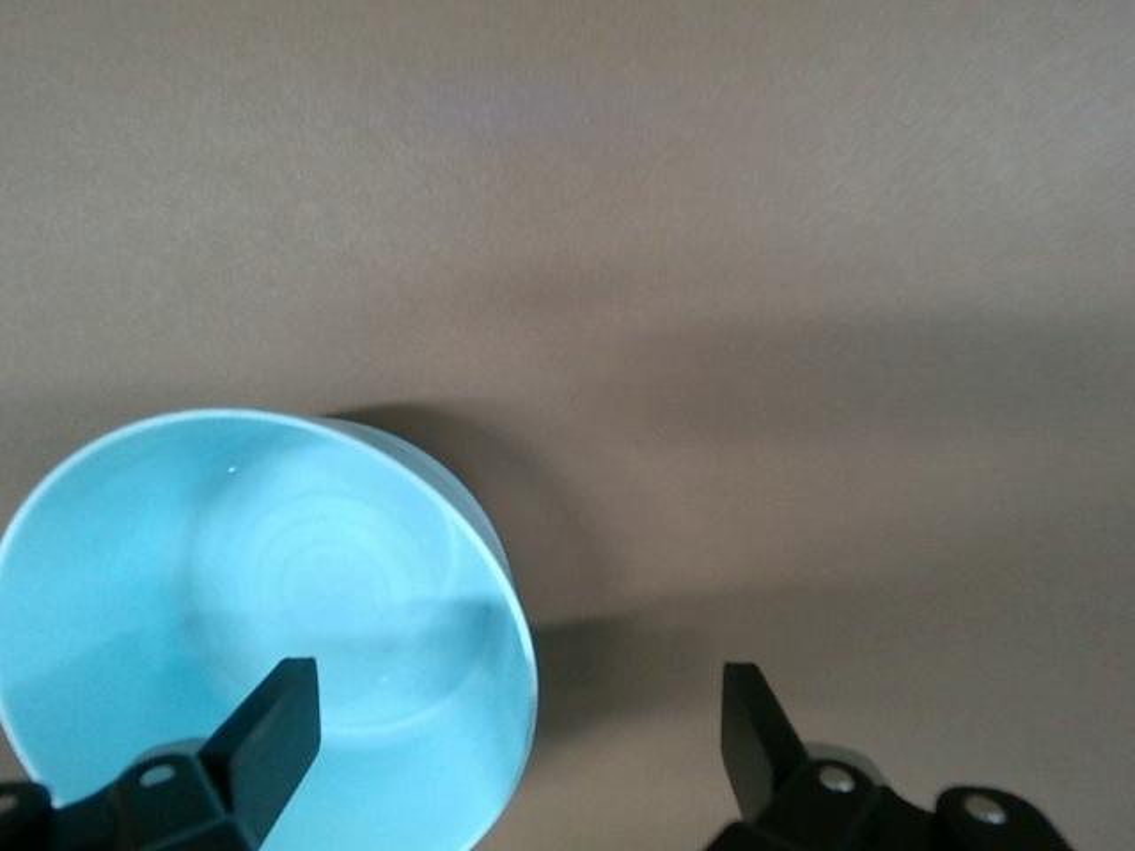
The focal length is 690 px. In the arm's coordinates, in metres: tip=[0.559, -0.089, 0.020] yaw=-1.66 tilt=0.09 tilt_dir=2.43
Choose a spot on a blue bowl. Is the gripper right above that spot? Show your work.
Blue bowl: pixel (203, 548)
Going straight down, the gripper lands at: (526, 678)
Offset right in the image ≈ -0.091 m
Offset up in the image ≈ 0.024 m
Image right, in the arm's axes = (cos(yaw), sin(yaw)) = (cos(-1.66), sin(-1.66)) = (-0.089, -0.996)
Image up, in the arm's axes = (-sin(yaw), cos(yaw)) = (0.996, -0.089)
Move = offset right * image right + offset up * image up = -0.091 * (-0.089, -0.996) + 0.024 * (0.996, -0.089) = (0.032, 0.088) m
New position = tip + move = (0.559, -0.089) + (0.032, 0.088) = (0.591, -0.001) m
Length of the move = sqrt(0.032^2 + 0.088^2) = 0.094 m
Lined up (within 0.02 m)? 0.094 >= 0.02, so no
